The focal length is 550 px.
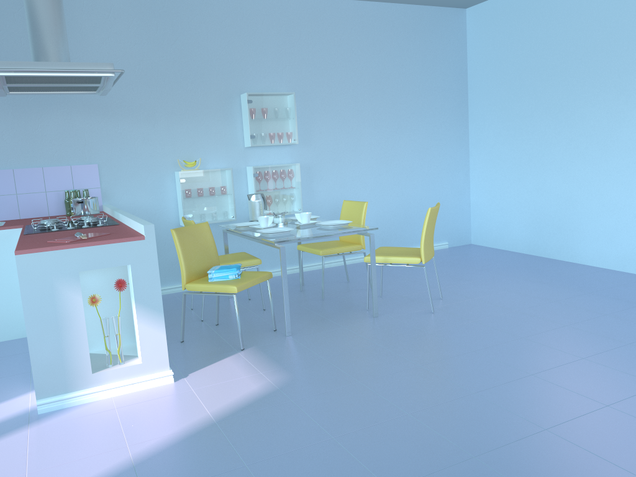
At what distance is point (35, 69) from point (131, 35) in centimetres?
170

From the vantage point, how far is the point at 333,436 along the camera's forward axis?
2.13 m

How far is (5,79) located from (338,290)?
2.67m

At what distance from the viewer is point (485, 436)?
2.06 meters

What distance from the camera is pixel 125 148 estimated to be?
441cm

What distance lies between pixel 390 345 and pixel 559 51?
323cm

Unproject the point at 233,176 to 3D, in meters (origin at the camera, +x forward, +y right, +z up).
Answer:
(4.84, -0.74, 0.54)

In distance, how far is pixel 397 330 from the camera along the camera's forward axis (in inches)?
132

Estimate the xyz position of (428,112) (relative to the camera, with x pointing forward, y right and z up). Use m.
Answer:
(5.69, 1.14, 1.31)

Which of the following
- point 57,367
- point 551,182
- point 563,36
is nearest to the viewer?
point 57,367

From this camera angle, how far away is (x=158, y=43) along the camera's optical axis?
14.6 ft

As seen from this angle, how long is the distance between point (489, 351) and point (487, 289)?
4.39ft

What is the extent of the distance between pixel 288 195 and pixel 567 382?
299 centimetres

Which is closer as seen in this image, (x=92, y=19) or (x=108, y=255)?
(x=108, y=255)

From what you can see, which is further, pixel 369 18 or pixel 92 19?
pixel 369 18

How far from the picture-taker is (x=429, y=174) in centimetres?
578

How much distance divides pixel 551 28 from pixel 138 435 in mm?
4601

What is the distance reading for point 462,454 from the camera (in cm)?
195

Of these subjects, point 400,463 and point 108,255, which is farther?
point 108,255

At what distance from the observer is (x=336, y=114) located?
5.22 metres

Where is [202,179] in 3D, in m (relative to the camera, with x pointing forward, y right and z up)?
(4.56, -0.95, 0.49)

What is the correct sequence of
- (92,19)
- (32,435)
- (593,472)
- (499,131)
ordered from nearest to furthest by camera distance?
(593,472)
(32,435)
(92,19)
(499,131)

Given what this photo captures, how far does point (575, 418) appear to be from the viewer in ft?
7.07
